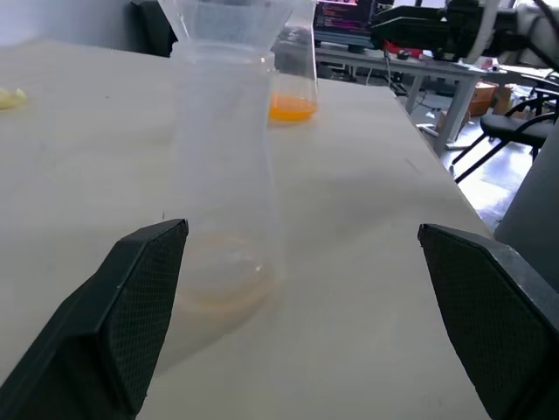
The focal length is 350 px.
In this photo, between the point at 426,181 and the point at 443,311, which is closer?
the point at 443,311

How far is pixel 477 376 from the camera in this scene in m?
0.07

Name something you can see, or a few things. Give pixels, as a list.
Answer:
- clear funnel (231, 19)

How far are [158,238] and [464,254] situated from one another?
0.231ft

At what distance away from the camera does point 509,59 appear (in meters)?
0.34

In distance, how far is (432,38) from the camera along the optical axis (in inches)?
13.02

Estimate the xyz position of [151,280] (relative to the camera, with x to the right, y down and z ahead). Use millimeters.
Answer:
(-27, 15, 73)

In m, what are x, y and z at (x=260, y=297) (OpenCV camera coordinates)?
(-0.010, 0.049, 0.196)

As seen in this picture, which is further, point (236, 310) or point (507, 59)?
point (507, 59)

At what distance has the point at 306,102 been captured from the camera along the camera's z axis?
45.6cm

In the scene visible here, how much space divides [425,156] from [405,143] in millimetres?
37

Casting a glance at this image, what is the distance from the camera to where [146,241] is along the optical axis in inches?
2.94

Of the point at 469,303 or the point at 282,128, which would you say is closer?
the point at 469,303

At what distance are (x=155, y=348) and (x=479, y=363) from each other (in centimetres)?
6.9

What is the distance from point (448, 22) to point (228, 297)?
1.058 ft

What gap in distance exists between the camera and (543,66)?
329mm

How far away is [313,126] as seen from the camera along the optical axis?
0.46 m

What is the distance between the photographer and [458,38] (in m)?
0.33
